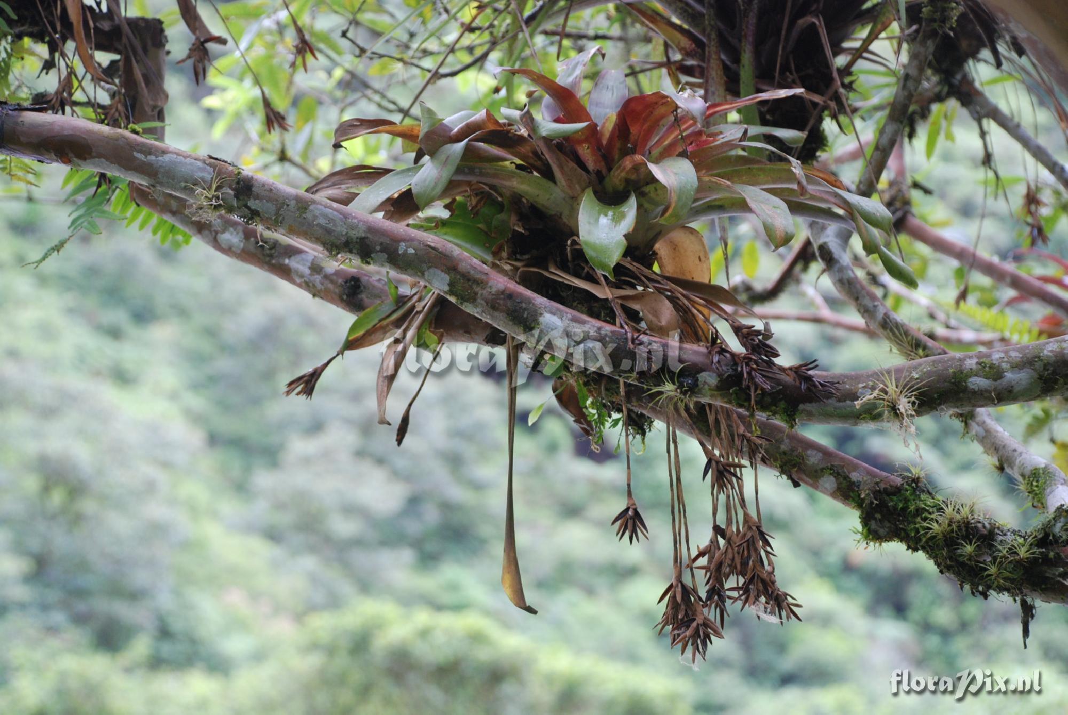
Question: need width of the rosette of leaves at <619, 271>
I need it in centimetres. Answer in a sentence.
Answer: The estimated width of the rosette of leaves at <619, 271> is 71.2 cm.

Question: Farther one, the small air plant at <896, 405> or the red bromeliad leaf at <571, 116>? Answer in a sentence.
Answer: Of the small air plant at <896, 405> and the red bromeliad leaf at <571, 116>, the camera is farther from the red bromeliad leaf.

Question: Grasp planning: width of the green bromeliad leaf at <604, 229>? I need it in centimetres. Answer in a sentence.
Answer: The breadth of the green bromeliad leaf at <604, 229> is about 5.7 cm.

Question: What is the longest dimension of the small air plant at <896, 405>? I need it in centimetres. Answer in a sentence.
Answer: The estimated length of the small air plant at <896, 405> is 9.2 cm.

